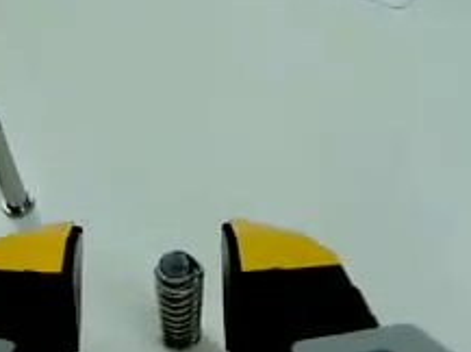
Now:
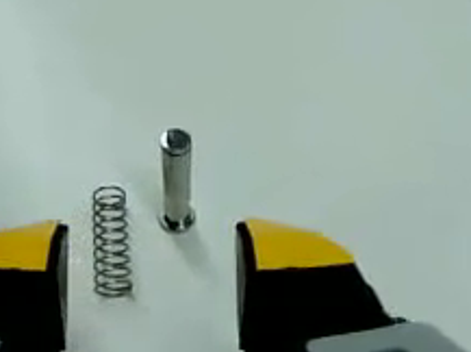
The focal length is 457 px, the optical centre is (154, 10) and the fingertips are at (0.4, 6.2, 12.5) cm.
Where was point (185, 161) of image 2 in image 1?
out of view
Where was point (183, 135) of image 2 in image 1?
out of view
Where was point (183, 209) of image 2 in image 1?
[20, 194]
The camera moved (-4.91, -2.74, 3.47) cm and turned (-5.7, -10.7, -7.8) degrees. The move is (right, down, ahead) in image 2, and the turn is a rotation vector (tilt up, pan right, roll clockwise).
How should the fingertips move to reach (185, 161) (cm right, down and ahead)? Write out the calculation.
Match in image 1: out of view, so can't triangulate
Depth ≈ 16.6 cm
Right of the camera ≈ 1.2 cm
Down from the camera ≈ 5.7 cm
Offset = (right, down, depth) − fingertips = (1.2, 5.7, 16.6) − (0.4, 6.2, 12.5) = (0.8, -0.5, 4.1) cm
If I closed now, would that point be between the fingertips? no
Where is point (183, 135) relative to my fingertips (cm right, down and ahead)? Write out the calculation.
Match in image 1: out of view, so can't triangulate
Depth ≈ 16.7 cm
Right of the camera = (x − centre x) × depth ÷ focal length = (183 − 154) × 16.7 ÷ 457 = 1.1 cm
Down from the camera = (y − centre y) × depth ÷ focal length = (135 − 10) × 16.7 ÷ 457 = 4.6 cm
Offset = (right, down, depth) − fingertips = (1.1, 4.6, 16.7) − (0.4, 6.2, 12.5) = (0.7, -1.6, 4.2) cm
If I closed now, would that point be between the fingertips? no
